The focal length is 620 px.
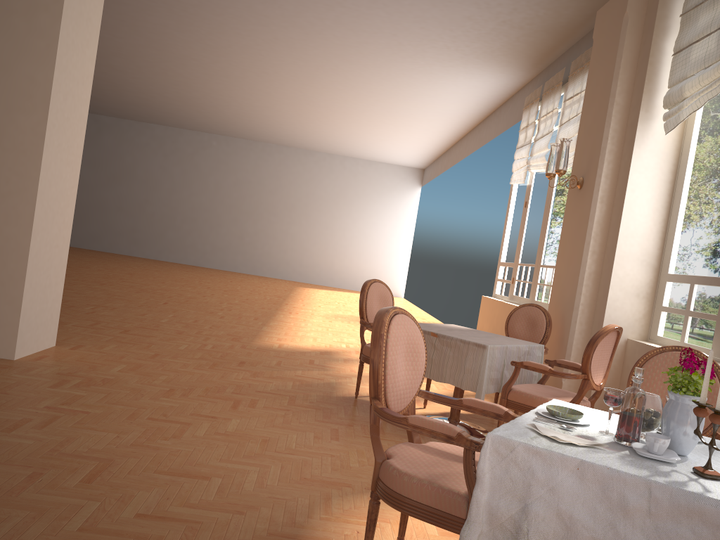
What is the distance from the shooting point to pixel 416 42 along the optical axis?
8.27 meters

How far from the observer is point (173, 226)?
61.5 feet

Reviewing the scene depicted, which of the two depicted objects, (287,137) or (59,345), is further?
(287,137)

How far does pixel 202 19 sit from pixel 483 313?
568 cm

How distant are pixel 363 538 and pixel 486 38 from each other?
6811 millimetres

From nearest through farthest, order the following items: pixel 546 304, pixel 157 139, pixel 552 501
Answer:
pixel 552 501
pixel 546 304
pixel 157 139

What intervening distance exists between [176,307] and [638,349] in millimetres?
6071

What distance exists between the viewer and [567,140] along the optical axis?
488 cm

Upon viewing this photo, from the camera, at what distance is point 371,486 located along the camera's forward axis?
2.14 m

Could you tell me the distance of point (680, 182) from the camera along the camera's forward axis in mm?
4507

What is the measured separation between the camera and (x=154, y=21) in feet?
29.9

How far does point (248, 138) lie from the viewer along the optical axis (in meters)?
18.6

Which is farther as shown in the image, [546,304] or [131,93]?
[131,93]

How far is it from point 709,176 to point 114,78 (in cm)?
1237

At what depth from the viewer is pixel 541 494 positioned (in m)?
1.61

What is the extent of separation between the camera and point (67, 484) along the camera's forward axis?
252cm

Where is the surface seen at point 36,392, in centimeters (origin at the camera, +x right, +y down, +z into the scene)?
(-191, 68, 368)

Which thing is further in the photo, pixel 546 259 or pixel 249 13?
pixel 249 13

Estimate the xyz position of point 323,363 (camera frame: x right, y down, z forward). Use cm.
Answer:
(-35, 84, 607)

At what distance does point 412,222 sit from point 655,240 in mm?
14608

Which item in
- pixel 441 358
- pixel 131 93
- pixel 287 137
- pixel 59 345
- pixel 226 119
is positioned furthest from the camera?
pixel 287 137

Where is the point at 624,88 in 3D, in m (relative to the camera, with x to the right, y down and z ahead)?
(2.00, -1.43, 4.72)

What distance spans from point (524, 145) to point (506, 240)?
1314 mm
